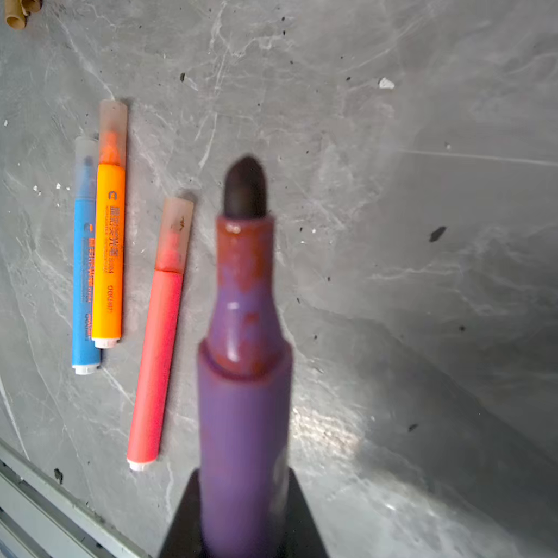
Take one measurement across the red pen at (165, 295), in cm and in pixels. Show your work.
True size ≈ 13.5 cm
Edges: (140, 469), (181, 195)
Size in pixels = √((181 - 140)² + (469 - 195)²) = 277 px
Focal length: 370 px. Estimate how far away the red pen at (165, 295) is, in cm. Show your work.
Distance = focal length · true size / size in pixels = 370 · 13.5 / 277 = 18.0 cm
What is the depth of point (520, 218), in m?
0.123
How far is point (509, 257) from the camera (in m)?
0.125
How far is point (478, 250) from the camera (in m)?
0.129
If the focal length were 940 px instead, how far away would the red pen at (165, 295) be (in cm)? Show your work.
Distance = focal length · true size / size in pixels = 940 · 13.5 / 277 = 45.8 cm
